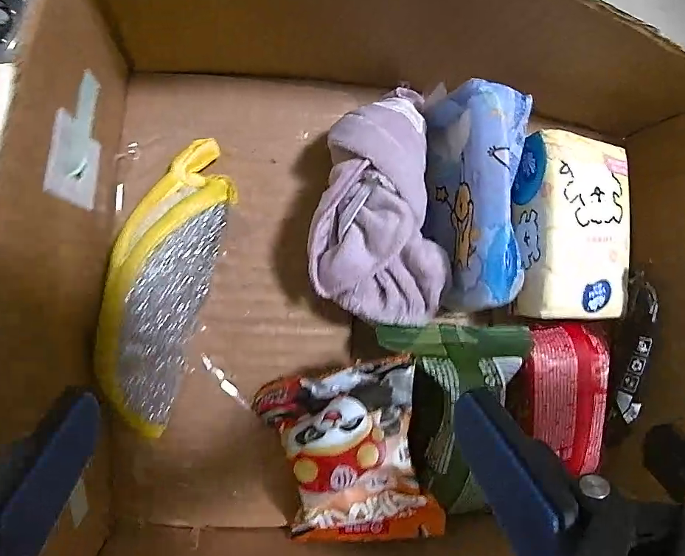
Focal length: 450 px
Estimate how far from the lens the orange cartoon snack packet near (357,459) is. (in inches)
7.2 inches.

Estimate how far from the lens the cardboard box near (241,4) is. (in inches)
6.4 inches.

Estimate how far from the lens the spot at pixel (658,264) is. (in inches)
9.4 inches.

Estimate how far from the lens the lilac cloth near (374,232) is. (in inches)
7.4 inches.

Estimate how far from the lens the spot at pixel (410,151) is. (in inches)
7.4 inches.

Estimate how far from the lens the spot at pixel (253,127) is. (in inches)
8.6 inches.

